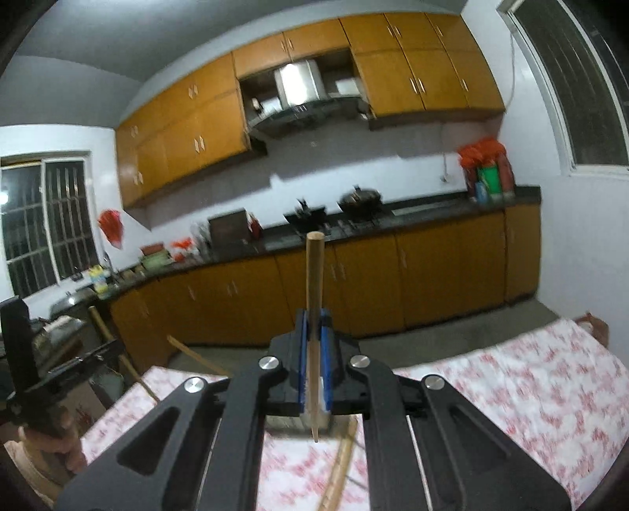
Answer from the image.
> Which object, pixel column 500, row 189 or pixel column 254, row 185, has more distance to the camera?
Pixel column 254, row 185.
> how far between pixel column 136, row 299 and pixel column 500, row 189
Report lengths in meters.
3.0 m.
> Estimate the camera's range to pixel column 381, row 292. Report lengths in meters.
1.5 m.
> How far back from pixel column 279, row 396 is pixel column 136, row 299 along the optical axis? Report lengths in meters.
1.4 m.
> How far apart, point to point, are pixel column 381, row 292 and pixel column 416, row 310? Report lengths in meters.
0.3 m.
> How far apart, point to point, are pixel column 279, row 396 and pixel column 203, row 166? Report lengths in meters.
2.0 m.
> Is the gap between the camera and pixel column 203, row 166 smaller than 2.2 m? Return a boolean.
True
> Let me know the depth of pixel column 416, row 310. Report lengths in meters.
1.5 m.
